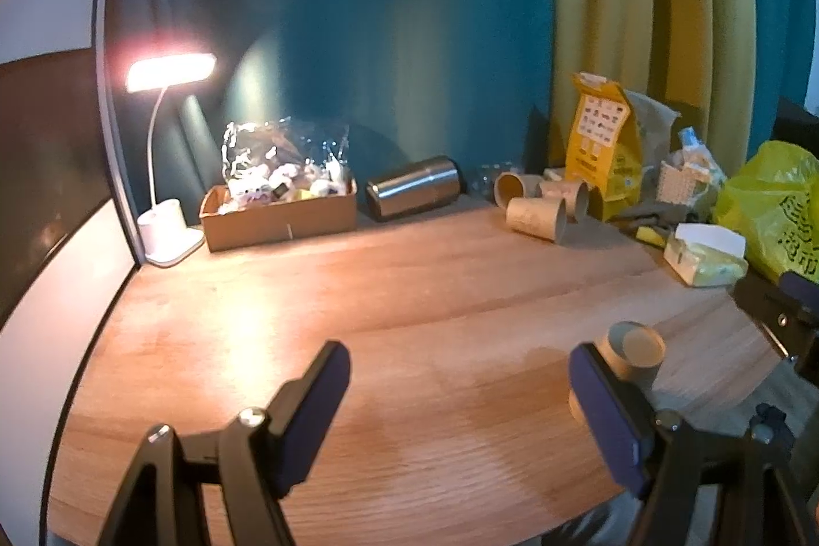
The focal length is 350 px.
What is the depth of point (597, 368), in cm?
9.8
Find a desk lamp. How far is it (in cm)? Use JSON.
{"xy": [169, 241], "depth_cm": 43.5}
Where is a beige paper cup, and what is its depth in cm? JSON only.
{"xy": [540, 218], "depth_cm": 51.8}
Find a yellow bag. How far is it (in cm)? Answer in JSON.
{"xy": [758, 200], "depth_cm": 42.7}
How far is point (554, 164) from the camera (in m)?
0.77
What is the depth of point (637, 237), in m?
0.55
